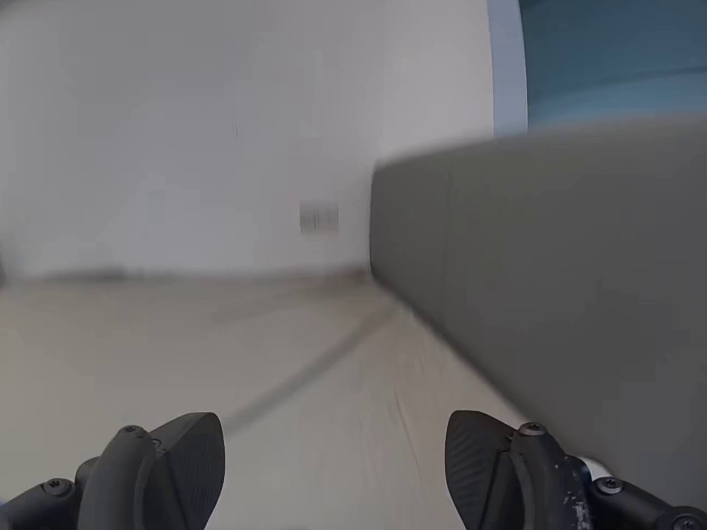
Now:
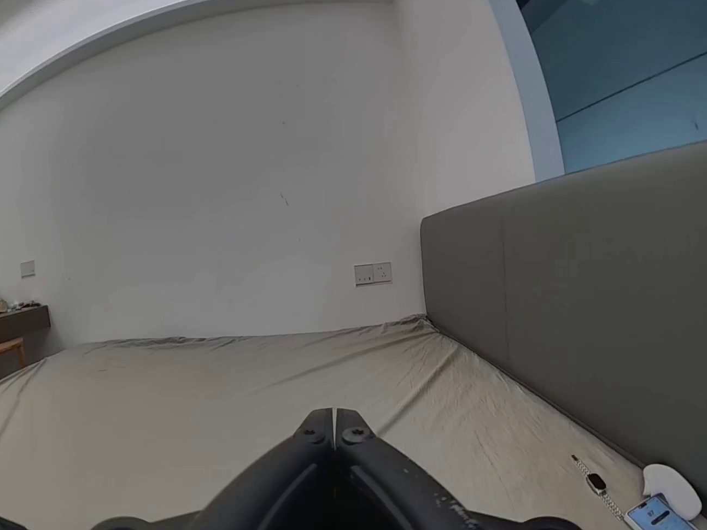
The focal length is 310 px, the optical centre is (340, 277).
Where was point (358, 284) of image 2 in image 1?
[302, 229]
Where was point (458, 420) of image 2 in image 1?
[380, 379]
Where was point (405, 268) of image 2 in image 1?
[353, 218]
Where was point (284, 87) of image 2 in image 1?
[250, 21]
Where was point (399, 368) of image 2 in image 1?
[331, 318]
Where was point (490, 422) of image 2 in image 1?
[413, 385]
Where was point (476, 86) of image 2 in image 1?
[449, 38]
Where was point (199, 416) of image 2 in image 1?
[121, 355]
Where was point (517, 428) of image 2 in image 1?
[441, 395]
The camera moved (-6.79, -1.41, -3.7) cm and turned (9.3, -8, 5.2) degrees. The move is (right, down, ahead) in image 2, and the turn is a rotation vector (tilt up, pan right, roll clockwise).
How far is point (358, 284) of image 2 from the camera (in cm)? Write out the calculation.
In image 1: (302, 229)
Lens distortion: small
Corrected for the turn = (302, 229) rotated by (-9.3, 8, -5.2) degrees = (344, 281)
Disparity in x = 344 - 358 = -14 px
Pixels from centre = 344 - 340 = 4 px
Depth = (focal length × move right - pixels from centre × move ahead) / disparity = (310 × (-6.79) - 4 × (-3.7)) / (-14) = (-2104.9 - (-14.8)) / (-14) = -2090.1 / (-14) = 149.3 cm
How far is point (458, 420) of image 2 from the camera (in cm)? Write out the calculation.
In image 1: (380, 379)
Lens distortion: too large to triangulate
Estimated depth ≈ 60.4 cm
